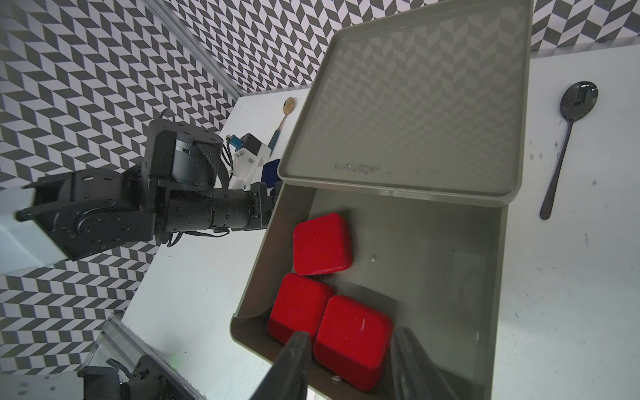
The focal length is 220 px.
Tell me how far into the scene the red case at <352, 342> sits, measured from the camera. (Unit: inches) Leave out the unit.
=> 7
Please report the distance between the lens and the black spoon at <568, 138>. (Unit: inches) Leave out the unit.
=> 13
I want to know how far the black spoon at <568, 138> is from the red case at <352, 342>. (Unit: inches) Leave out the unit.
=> 16
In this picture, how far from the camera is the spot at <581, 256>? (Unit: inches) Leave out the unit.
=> 11
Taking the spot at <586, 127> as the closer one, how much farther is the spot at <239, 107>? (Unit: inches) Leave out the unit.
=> 15
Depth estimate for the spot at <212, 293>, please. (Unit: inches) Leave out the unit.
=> 19
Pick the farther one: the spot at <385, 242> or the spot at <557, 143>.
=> spot at <557, 143>
